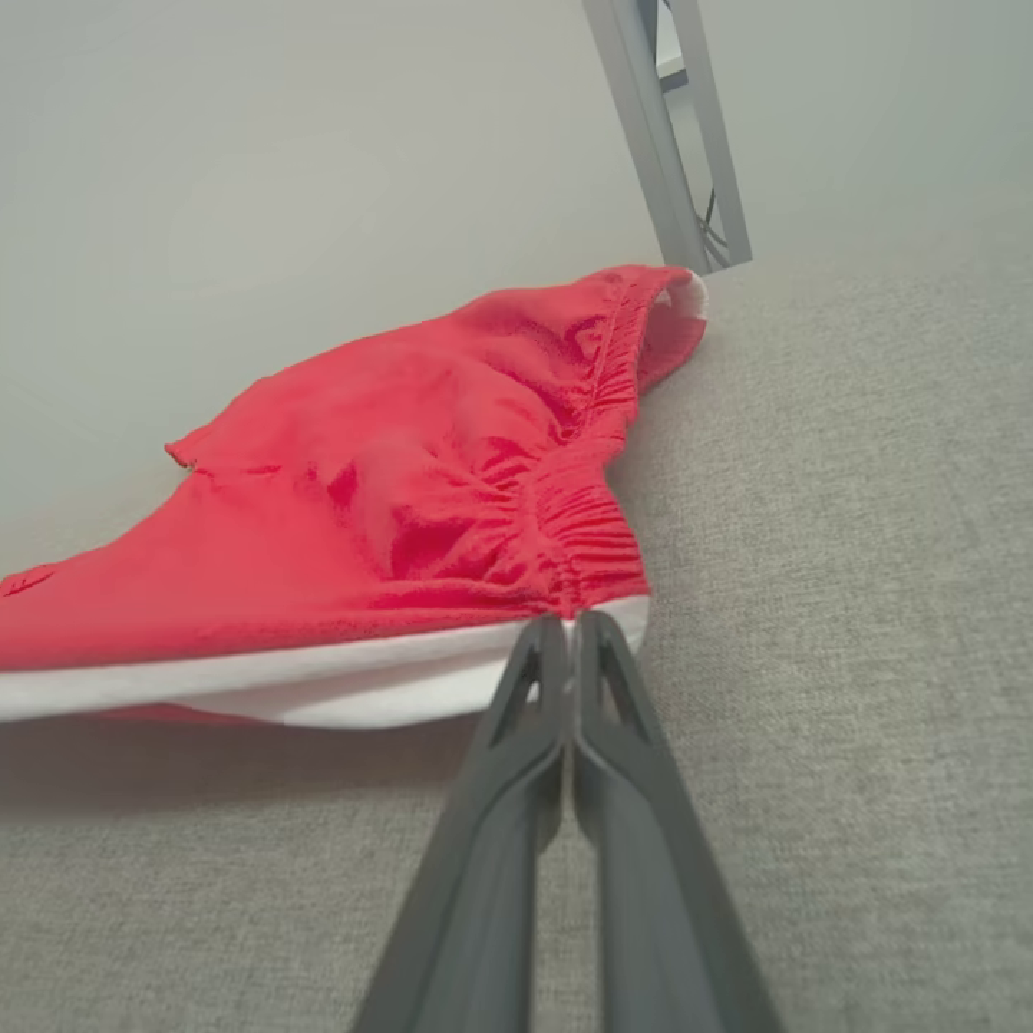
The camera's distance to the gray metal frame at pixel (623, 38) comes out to 49.3 centimetres.
